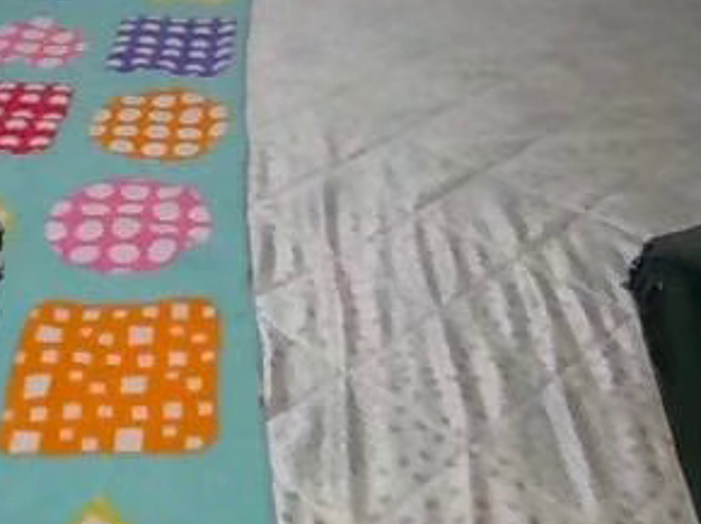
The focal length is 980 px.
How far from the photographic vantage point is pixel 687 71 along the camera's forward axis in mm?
1072

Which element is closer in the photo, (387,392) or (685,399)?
(685,399)

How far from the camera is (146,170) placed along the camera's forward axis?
2.697 ft

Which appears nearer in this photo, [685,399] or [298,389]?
[685,399]

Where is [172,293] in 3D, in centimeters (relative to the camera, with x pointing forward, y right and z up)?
(69.8, -12.7, -2.3)

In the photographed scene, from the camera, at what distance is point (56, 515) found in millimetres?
538

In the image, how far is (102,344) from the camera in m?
0.650

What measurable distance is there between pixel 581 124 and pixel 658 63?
0.181 m

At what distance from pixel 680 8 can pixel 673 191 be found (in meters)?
0.437

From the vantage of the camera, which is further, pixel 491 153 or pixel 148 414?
pixel 491 153

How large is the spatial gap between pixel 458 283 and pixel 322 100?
0.292 m

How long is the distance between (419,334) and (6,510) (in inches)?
11.67

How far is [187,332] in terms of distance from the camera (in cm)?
66.7

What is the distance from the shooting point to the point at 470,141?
0.914 meters

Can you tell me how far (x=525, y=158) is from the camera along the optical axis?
0.894 meters

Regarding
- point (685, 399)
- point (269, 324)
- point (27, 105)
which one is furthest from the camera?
point (27, 105)

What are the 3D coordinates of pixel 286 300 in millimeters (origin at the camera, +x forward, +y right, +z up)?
(706, -46, -28)

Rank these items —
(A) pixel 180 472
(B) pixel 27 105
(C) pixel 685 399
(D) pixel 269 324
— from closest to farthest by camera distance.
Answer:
(C) pixel 685 399 → (A) pixel 180 472 → (D) pixel 269 324 → (B) pixel 27 105

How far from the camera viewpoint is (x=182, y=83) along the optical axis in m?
0.949

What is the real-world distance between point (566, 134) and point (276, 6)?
1.258 ft

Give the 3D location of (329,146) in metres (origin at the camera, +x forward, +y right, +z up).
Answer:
(0.886, -0.019, 0.104)

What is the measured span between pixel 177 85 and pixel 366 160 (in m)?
0.212

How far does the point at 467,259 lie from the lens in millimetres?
767
